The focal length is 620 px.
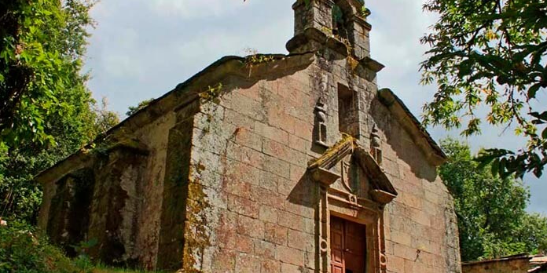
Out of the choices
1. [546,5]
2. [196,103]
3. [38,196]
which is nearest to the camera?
[546,5]

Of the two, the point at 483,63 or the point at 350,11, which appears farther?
the point at 350,11

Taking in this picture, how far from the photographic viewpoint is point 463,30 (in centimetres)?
1205

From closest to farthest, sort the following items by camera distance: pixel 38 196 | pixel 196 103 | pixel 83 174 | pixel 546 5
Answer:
pixel 546 5, pixel 196 103, pixel 83 174, pixel 38 196

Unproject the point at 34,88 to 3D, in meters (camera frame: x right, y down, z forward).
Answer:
(-3.77, -0.76, 9.74)

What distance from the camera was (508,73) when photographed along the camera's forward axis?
4901 mm

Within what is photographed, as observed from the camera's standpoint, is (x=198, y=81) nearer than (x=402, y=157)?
Yes

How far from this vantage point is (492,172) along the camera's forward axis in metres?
4.70

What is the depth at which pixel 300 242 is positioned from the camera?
11.5m

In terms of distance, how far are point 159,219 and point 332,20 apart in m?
6.36

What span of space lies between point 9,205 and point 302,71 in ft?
38.8

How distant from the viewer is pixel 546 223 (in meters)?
34.1

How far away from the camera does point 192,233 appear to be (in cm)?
1006

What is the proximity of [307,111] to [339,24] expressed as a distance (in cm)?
316

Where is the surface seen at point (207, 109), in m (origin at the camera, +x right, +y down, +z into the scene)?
(-1.18, -0.49, 11.10)

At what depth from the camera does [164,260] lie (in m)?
10.2

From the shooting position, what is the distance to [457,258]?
14.5m

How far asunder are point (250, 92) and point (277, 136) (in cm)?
100

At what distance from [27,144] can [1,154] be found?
1.44 meters

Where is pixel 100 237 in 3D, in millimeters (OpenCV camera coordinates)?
(-3196, 1871, 11449)

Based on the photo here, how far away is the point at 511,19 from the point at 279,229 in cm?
689

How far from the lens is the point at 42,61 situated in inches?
379
